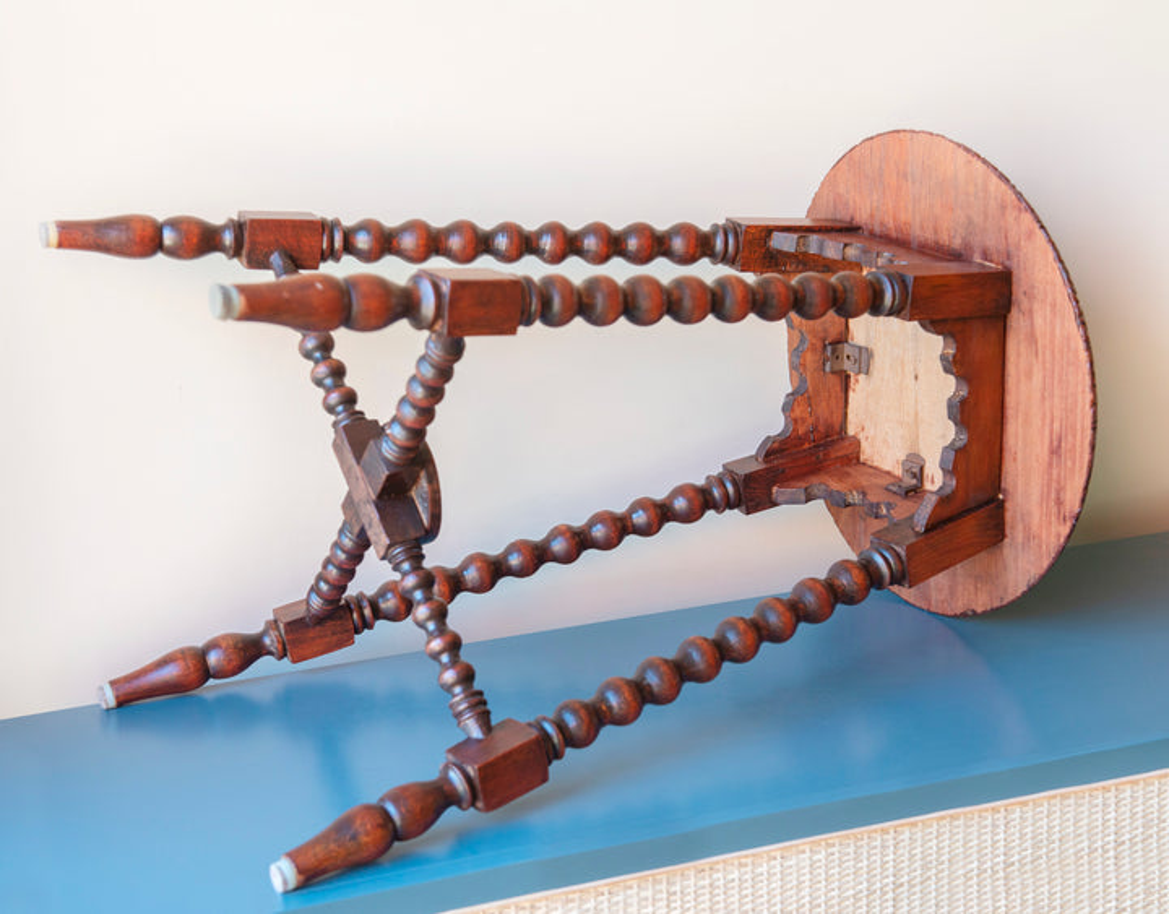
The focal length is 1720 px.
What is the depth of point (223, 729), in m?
1.240
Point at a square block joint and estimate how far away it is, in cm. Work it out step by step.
Location: (502, 763)
Opposite edges: (468, 775), (543, 749)
Size in the image = √((543 − 468)² + (775 − 749)²) = 79 px
Physical size ≈ 4.9 cm
Depth = focal length × physical size / size in the image = 1720 × 4.9 / 79 = 106.7 cm
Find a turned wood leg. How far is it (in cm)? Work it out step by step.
Location: (573, 726)
Opposite edges: (276, 882), (900, 556)
Size in the image = √((900 − 276)² + (882 − 556)²) = 704 px
Physical size ≈ 44.5 cm
Depth = focal length × physical size / size in the image = 1720 × 44.5 / 704 = 108.7 cm
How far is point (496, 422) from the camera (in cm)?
139.2
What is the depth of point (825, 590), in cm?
119.8
